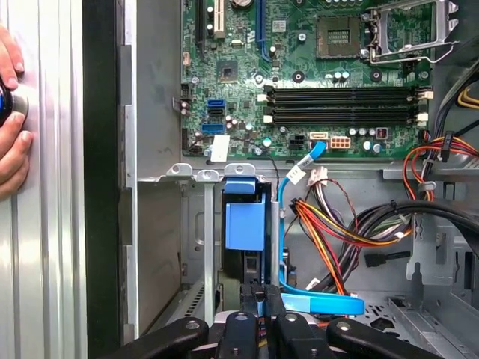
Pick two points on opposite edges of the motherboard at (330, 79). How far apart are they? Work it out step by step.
Actual span ≈ 24.4 cm
Edge pixels: (181, 79), (429, 79)
Span in the image = 429 - 181 = 248 px
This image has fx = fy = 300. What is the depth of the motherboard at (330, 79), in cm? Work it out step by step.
Depth = focal length * actual span / span in the image = 300 * 24.4 / 248 = 29.5 cm
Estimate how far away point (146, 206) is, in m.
0.23
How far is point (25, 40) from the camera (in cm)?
34.3
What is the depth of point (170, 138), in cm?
28.5
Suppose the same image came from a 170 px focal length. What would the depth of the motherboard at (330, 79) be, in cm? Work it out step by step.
Depth = focal length * actual span / span in the image = 170 * 24.4 / 248 = 16.7 cm
